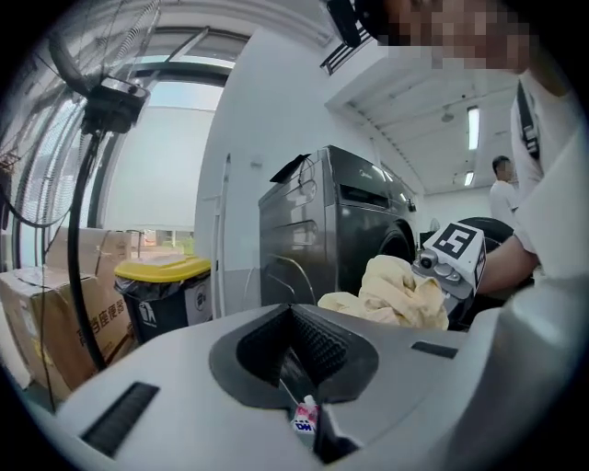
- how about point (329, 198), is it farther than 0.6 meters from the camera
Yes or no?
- No
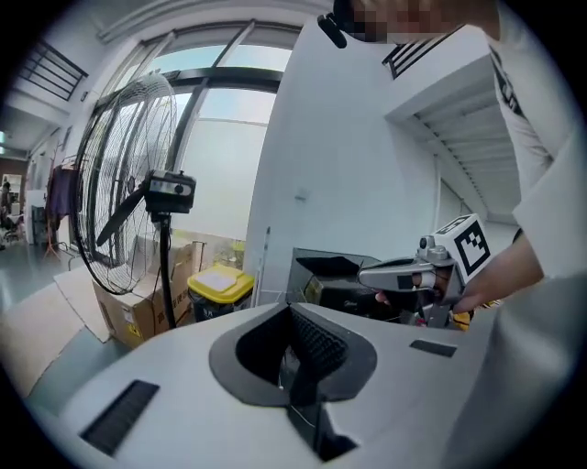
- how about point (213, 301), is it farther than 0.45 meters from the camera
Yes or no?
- Yes
